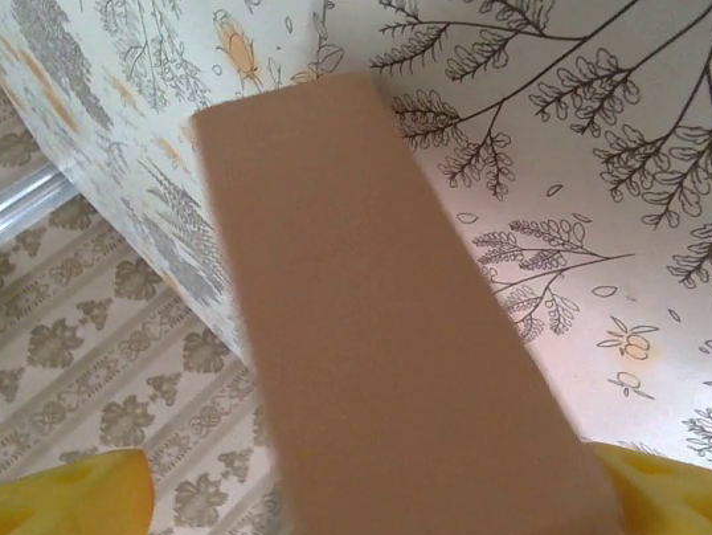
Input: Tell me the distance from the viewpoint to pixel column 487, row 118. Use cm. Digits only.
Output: 11
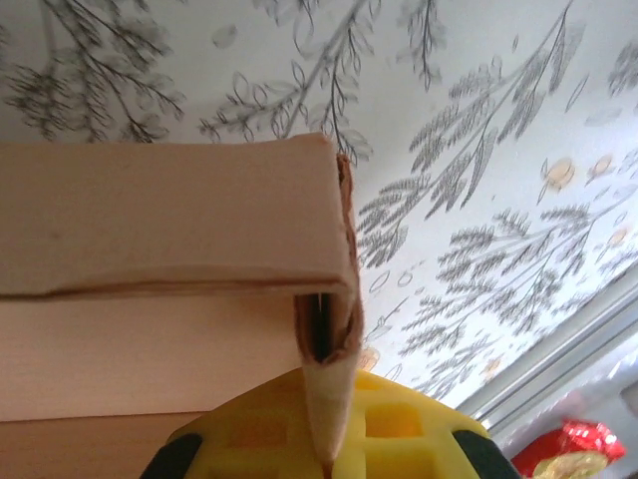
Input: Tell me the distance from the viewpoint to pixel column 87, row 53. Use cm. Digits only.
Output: 8
